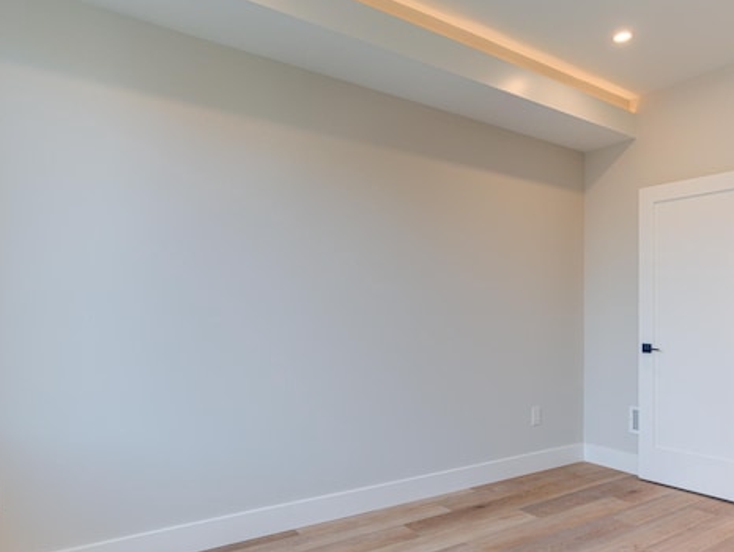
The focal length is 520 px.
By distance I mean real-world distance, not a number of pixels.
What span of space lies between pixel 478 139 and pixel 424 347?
146 centimetres

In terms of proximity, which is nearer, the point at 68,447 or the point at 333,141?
the point at 68,447

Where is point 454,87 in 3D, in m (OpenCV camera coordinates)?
(0.50, -1.07, 3.08)

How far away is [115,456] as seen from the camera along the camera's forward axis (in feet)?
7.54

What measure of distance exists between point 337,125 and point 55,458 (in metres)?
2.15

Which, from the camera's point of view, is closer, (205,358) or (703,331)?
(205,358)

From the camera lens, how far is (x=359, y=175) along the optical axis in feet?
10.1

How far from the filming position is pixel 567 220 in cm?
411

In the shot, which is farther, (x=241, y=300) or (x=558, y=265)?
(x=558, y=265)

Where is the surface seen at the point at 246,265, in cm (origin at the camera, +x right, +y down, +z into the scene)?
(-61, -5, 268)

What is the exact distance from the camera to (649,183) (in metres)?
3.79

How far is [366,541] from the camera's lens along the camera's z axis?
256 centimetres

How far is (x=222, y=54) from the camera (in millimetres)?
2686

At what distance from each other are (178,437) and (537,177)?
3.02m

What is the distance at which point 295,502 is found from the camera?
2740 mm

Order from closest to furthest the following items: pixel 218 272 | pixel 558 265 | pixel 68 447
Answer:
1. pixel 68 447
2. pixel 218 272
3. pixel 558 265

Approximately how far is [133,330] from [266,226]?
32.7 inches

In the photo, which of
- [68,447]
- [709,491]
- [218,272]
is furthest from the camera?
[709,491]

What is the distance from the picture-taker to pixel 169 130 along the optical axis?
253 cm

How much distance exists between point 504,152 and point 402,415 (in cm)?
197

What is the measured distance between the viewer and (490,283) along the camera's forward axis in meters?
3.63

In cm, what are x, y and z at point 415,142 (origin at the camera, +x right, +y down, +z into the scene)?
(30, -82, 332)

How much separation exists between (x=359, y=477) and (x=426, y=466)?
493 millimetres
